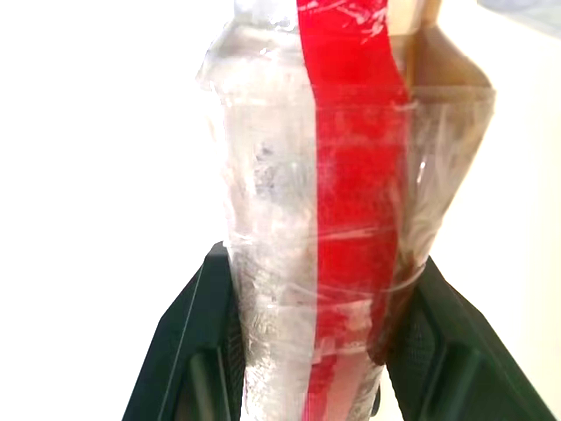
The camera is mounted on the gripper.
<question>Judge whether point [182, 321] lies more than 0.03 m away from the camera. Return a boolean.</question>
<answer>True</answer>
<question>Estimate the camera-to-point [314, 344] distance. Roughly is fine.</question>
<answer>0.07 m</answer>
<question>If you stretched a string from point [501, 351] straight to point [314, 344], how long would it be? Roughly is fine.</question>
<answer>0.03 m</answer>
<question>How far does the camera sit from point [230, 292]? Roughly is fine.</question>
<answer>0.07 m</answer>
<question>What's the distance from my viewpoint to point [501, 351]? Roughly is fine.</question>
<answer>0.06 m</answer>
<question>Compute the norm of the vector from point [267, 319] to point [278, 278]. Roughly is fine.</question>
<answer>0.01 m</answer>
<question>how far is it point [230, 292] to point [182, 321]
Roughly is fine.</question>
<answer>0.01 m</answer>
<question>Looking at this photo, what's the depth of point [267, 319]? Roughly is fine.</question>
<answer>0.07 m</answer>
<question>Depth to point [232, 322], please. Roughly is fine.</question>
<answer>0.07 m</answer>
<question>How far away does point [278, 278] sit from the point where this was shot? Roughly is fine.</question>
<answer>0.06 m</answer>
